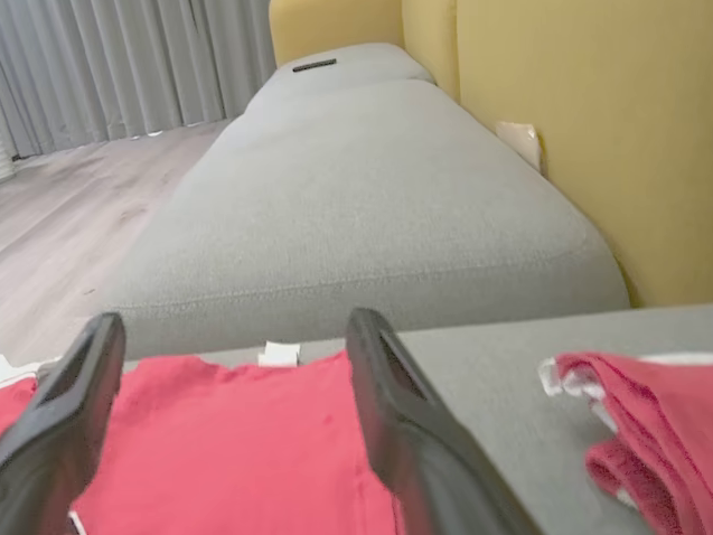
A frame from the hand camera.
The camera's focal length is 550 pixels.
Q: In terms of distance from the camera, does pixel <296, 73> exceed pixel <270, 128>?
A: Yes.
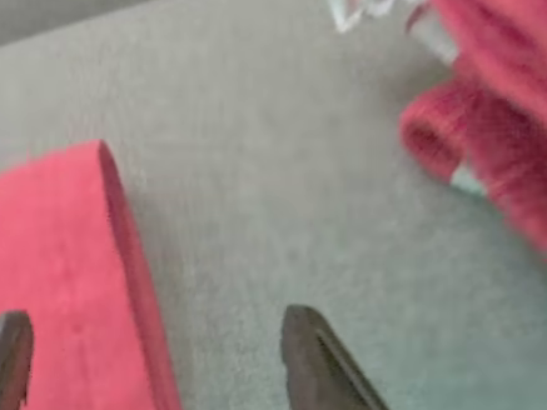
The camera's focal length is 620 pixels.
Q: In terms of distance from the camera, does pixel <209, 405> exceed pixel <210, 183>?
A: No.
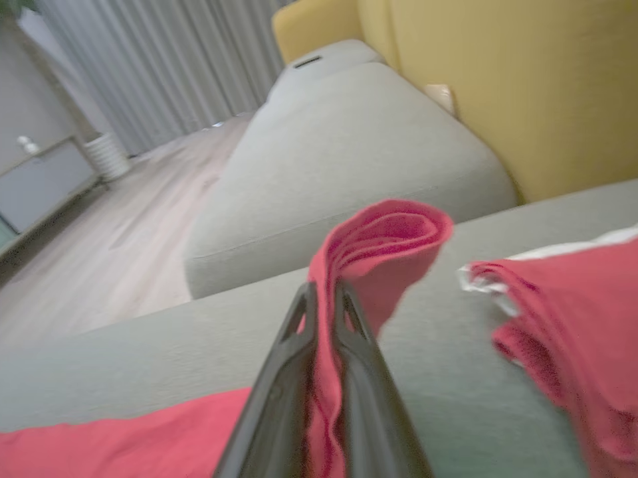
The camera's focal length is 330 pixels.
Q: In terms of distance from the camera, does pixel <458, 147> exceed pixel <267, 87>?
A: No.
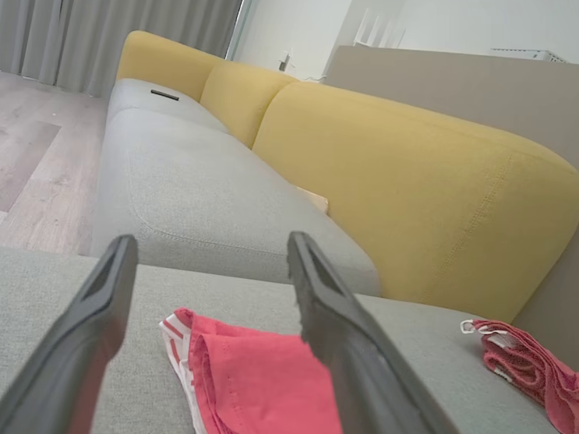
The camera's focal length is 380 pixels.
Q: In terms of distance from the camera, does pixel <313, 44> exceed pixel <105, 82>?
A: No.
